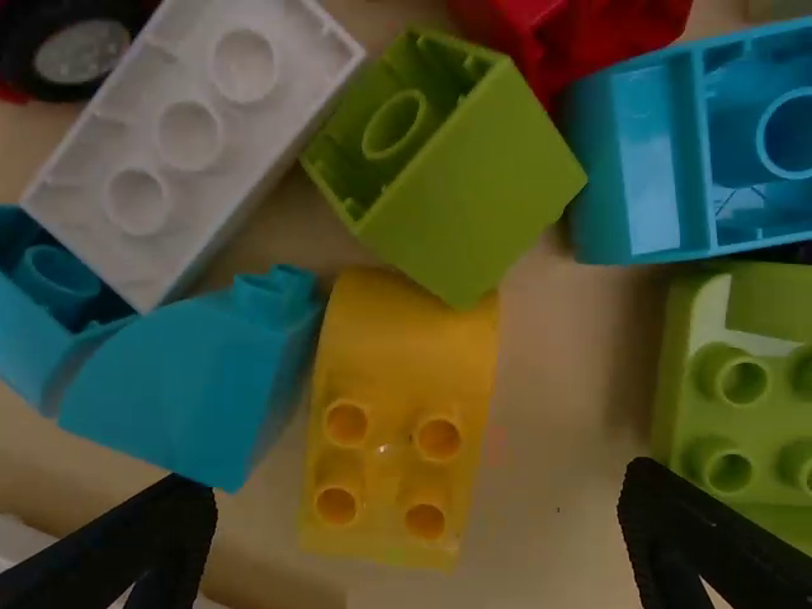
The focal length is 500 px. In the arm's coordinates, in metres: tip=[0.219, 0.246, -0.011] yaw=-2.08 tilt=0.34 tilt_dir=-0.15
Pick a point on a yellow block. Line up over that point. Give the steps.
Yellow block: pixel (397, 406)
Spot straight below the gripper: (419, 489)
Offset right in the image ≈ -0.003 m
Offset up in the image ≈ 0.018 m
Image right, in the arm's axes = (cos(yaw), sin(yaw)) = (cos(-2.08), sin(-2.08)) = (-0.487, -0.873)
Image up, in the arm's axes = (-sin(yaw), cos(yaw)) = (0.873, -0.487)
Move = offset right × image right + offset up × image up = -0.003 × (-0.487, -0.873) + 0.018 × (0.873, -0.487) = (0.017, -0.006) m
New position = tip + move = (0.219, 0.246) + (0.017, -0.006) = (0.236, 0.240) m
Length of the move = √(0.017² + (-0.006)²) = 0.018 m
Lined up already (within 0.02 m)? 0.018 < 0.02, so yes
